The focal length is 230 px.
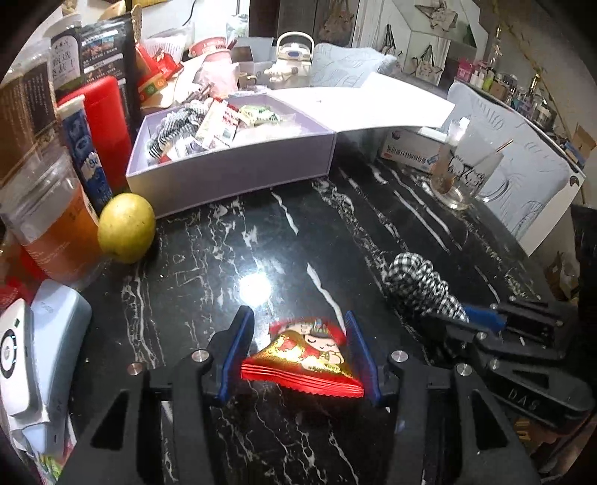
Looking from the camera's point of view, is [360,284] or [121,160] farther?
[121,160]

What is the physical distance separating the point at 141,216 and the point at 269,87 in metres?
0.517

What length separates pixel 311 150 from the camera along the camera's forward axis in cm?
23.5

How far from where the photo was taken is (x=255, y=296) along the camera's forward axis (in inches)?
6.48

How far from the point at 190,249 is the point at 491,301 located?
0.306 metres

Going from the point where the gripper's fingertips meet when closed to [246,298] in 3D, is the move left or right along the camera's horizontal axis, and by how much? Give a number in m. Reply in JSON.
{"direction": "left", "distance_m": 0.037}

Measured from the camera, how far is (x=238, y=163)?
20.7cm

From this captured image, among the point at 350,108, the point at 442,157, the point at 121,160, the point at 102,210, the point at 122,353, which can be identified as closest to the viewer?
the point at 122,353

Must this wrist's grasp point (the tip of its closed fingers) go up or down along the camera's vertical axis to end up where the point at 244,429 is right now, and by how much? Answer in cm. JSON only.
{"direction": "down", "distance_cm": 7.2}

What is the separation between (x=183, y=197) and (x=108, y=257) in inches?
3.86

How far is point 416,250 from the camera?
8.22 inches

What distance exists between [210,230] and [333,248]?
0.113 meters

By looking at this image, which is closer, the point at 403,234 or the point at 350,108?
the point at 403,234

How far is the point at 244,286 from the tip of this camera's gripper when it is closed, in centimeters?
5.5

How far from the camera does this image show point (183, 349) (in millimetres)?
132

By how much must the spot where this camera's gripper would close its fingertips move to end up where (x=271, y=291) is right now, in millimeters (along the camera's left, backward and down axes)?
(19, -37, -5)

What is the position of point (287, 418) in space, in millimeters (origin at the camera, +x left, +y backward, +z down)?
(6, -113, 101)

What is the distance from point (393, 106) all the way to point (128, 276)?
0.457 meters

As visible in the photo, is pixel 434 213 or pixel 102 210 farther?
pixel 434 213

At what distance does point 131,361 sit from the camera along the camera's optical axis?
0.384 feet

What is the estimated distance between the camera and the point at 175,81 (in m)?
0.314

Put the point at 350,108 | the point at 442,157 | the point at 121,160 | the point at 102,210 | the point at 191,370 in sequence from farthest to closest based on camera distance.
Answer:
the point at 350,108, the point at 442,157, the point at 121,160, the point at 102,210, the point at 191,370

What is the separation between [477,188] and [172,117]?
426mm

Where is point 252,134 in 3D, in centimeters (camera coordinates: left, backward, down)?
(5.5, -24.9, -14.3)

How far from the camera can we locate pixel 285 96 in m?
0.316

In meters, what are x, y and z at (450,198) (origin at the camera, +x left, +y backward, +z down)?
(-0.213, -0.260, -0.074)

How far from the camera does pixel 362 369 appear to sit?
0.077 metres
